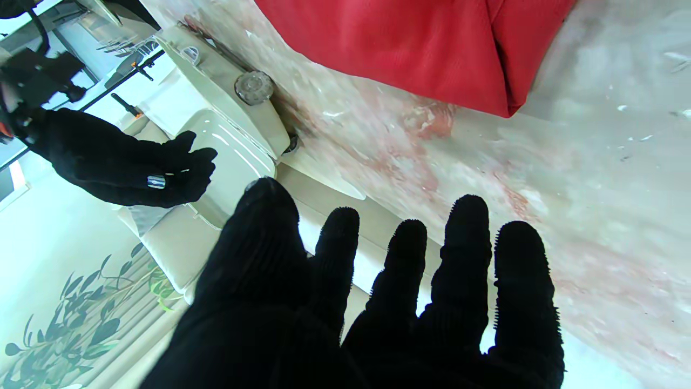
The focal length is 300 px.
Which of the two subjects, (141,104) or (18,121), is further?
(141,104)

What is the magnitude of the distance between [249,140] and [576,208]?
59.7 cm

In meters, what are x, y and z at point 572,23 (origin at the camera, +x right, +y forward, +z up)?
(0.103, 0.135, 0.082)

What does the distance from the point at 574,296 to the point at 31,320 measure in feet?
3.203

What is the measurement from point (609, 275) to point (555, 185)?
0.347 feet

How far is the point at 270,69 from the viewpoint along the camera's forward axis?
0.421 m

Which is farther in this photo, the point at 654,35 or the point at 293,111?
the point at 293,111

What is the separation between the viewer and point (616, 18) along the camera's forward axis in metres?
0.122

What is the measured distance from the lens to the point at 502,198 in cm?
27.0

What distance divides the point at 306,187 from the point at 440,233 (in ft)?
1.063

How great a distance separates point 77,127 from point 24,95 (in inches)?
1.85

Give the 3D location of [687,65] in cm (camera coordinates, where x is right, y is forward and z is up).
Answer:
(13.8, 11.7, 5.5)

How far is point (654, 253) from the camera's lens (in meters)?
0.197

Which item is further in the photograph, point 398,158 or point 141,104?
point 141,104

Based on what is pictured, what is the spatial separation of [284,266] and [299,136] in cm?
52.0

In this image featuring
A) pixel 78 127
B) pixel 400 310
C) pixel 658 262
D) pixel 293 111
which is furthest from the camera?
pixel 293 111

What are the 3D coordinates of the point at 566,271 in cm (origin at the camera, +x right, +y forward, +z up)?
(21.0, 28.5, -7.0)

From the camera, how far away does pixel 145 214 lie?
0.714 m

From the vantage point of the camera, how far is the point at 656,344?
10.49 inches

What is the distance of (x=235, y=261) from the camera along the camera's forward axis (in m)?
0.064

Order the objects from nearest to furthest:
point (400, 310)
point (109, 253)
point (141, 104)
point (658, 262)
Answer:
1. point (400, 310)
2. point (658, 262)
3. point (109, 253)
4. point (141, 104)

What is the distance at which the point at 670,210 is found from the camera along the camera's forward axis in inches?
6.56

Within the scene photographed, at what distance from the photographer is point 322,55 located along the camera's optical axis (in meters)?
0.223
